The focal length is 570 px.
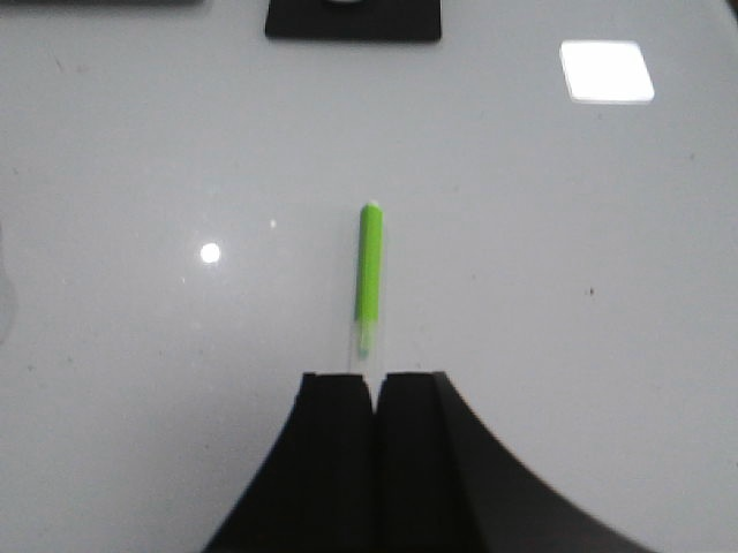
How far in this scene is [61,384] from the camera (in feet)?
1.155

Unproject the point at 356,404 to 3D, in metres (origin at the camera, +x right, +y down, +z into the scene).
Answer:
(-0.002, 0.026, 0.104)

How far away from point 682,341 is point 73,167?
45.0 centimetres

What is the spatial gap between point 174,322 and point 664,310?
1.070 feet

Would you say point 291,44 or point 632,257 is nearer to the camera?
point 632,257

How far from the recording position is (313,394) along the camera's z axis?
4.16 inches

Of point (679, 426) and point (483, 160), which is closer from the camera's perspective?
point (679, 426)

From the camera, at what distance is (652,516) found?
319mm

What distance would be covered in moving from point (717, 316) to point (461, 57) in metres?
0.291

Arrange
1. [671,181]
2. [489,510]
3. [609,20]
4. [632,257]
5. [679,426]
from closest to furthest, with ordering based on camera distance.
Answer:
[489,510] < [679,426] < [632,257] < [671,181] < [609,20]

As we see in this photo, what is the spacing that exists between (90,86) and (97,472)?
0.317 meters

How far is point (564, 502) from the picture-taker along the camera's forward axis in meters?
0.076

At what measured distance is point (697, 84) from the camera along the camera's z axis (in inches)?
19.29

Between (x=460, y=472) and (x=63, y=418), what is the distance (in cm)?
33.0

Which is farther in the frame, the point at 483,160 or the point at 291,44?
the point at 291,44

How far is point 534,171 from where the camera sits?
1.446ft

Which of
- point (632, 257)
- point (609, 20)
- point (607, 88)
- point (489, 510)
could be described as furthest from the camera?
point (609, 20)

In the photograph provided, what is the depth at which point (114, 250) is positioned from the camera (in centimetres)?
40.0

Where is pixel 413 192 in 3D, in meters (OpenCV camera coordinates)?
(0.036, -0.053, 0.429)

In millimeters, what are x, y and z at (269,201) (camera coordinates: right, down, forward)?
(-72, -46, 424)

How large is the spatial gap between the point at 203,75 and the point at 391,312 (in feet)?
0.890

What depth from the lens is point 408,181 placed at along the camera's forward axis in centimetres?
43.5

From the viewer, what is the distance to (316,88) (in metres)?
0.483
